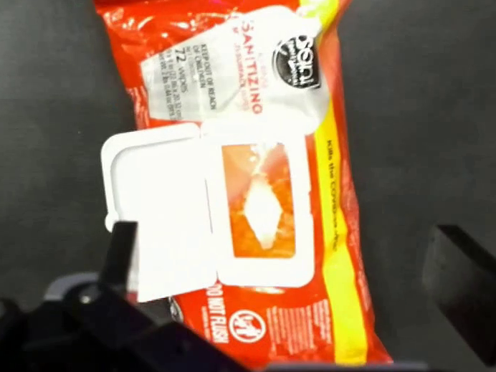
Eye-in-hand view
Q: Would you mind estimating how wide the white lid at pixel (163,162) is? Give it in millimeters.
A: 125mm.
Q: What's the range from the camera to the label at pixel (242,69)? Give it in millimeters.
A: 312mm.
